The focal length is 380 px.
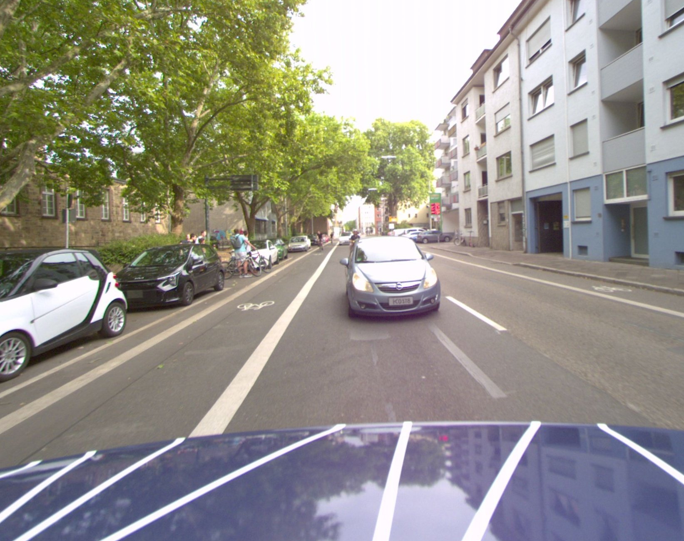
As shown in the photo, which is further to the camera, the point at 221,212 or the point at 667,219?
the point at 221,212

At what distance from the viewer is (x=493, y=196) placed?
23.3 metres

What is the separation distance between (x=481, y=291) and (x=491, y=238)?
16.1 meters

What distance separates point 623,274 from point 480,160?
662 inches

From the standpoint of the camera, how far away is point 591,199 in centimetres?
1328

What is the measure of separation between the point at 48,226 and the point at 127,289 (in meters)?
31.1

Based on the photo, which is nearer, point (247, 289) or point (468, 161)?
point (247, 289)

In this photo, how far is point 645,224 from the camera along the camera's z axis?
12.1 meters

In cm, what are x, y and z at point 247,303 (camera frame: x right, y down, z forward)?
(-229, 80, 1053)

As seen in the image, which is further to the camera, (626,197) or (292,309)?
(626,197)

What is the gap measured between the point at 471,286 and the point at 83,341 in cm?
851

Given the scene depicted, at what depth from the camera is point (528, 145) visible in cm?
1798

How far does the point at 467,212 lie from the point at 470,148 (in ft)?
17.0

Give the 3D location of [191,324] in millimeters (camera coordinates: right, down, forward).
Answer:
(-2853, 1034, 8356)

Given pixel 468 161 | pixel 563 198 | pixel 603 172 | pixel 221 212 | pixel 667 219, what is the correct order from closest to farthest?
pixel 667 219 < pixel 603 172 < pixel 563 198 < pixel 468 161 < pixel 221 212

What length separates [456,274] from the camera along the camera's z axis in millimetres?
13577

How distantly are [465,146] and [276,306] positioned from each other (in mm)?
25237

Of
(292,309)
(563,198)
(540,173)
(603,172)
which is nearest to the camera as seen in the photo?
(292,309)

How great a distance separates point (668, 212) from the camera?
9.79m

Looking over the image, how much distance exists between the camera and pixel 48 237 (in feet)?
113

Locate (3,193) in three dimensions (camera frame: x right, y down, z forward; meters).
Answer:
(-8.20, -1.99, 10.99)

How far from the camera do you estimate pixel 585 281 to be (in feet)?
34.9

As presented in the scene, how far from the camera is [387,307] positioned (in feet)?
22.0
